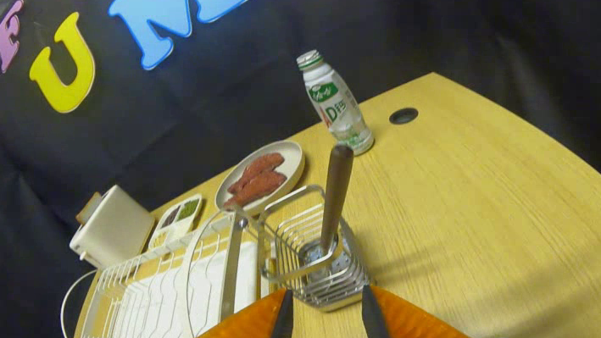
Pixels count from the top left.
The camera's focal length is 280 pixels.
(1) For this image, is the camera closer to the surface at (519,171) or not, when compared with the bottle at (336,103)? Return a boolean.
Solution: true
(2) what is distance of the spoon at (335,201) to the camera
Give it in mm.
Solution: 159
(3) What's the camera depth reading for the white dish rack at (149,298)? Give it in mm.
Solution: 386
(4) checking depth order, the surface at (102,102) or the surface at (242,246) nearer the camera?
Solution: surface at (242,246)
